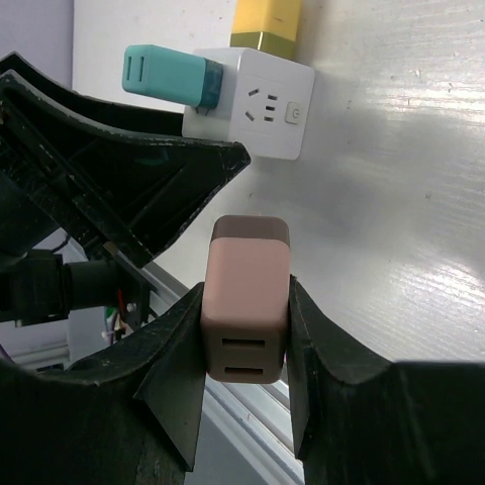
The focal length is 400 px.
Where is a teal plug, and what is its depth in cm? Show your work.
Location: (160, 73)
Edges: (123, 64), (221, 86)
Apparent size = √((221 − 123)² + (86 − 64)²) = 100 px
Physical size ≈ 5.5 cm
Depth = focal length × physical size ÷ apparent size = 400 × 5.5 ÷ 100 = 22.0 cm
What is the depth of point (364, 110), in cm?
22.3
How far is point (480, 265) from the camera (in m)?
0.178
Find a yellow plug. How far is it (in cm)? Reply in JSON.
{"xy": [266, 24], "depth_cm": 23.8}
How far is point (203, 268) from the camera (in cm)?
37.2
